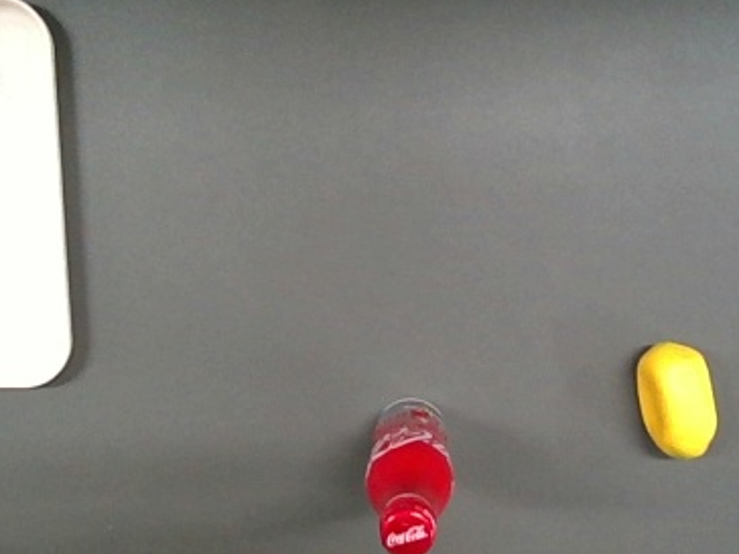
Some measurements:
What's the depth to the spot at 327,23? 54.4 cm
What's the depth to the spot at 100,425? 56.7 cm
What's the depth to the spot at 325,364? 55.8 cm
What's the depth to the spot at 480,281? 55.0 cm
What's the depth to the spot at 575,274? 54.7 cm
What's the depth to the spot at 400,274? 55.2 cm
